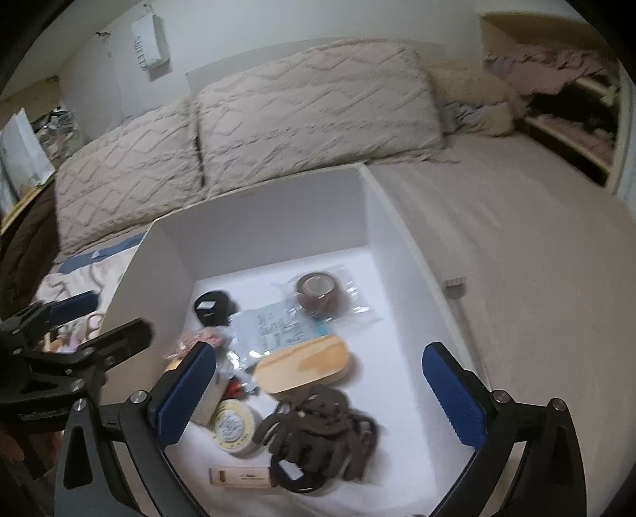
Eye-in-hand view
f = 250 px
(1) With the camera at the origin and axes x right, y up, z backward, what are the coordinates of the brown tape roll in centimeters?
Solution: (-0.1, -1.7, -23.8)
